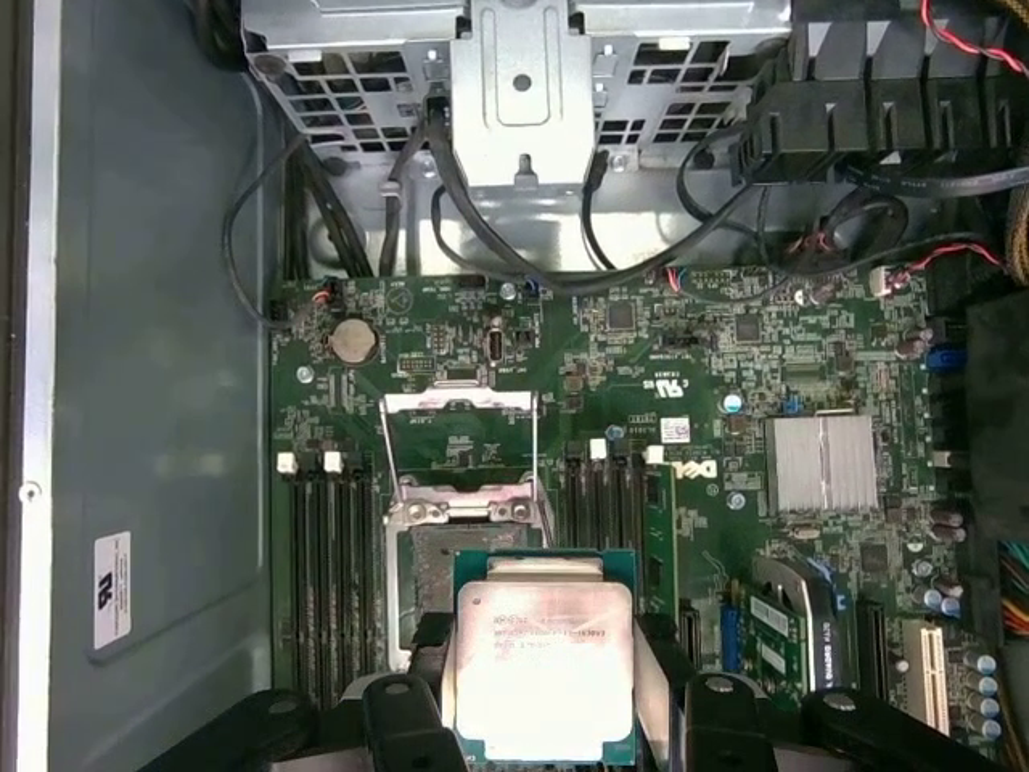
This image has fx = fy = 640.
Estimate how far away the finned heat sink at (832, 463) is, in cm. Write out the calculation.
Actual size ≈ 4.6 cm
Endpoints: (769, 468), (875, 461)
Size in pixels = √((875 - 769)² + (468 - 461)²) = 106 px
Distance = focal length · actual size / size in pixels = 640 · 4.6 / 106 = 27.8 cm
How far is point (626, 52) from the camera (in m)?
0.23
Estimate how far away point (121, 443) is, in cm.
18.3
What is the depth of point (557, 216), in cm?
31.1
